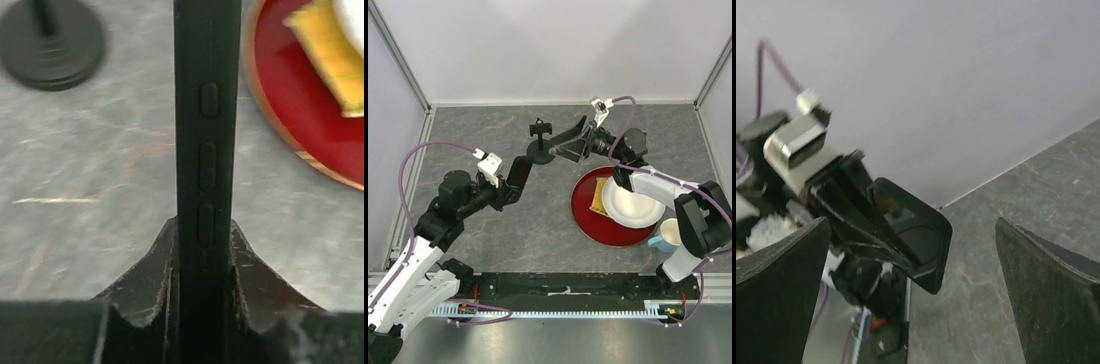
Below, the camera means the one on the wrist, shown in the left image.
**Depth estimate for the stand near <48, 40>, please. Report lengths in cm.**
40.1

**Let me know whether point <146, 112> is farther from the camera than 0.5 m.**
no

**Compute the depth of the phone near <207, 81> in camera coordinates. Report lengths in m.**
0.078

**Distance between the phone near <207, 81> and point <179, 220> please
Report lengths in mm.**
32

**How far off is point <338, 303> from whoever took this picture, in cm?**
35.2

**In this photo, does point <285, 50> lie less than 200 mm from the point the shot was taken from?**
no

